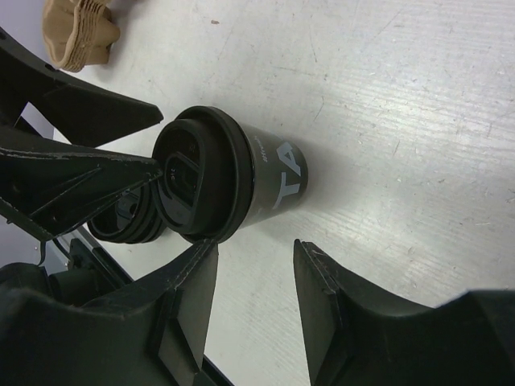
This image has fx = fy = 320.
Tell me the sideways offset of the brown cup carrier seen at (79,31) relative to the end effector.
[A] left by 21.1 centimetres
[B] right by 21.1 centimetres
[A]
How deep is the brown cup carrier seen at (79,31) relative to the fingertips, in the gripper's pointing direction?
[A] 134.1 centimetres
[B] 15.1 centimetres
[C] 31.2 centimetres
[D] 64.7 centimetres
[C]
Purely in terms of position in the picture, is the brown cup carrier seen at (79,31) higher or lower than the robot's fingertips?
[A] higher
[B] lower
[A]
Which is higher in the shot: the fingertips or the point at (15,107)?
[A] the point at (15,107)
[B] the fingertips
[A]
